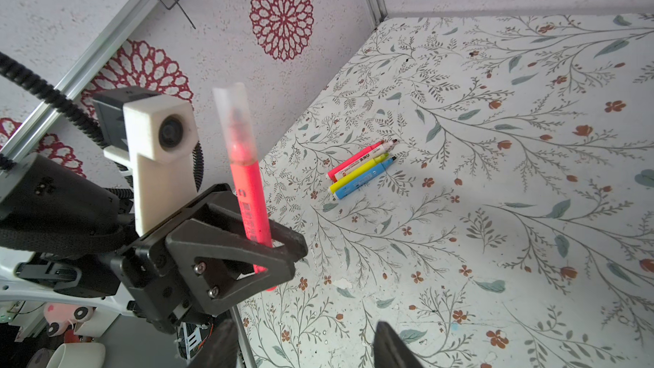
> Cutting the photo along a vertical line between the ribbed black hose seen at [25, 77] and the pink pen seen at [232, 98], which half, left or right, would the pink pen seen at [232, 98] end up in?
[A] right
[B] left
[A]
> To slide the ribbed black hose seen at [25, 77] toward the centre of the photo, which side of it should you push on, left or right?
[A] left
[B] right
[A]
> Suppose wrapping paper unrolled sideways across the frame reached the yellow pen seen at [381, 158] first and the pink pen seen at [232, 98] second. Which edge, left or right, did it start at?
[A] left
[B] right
[B]
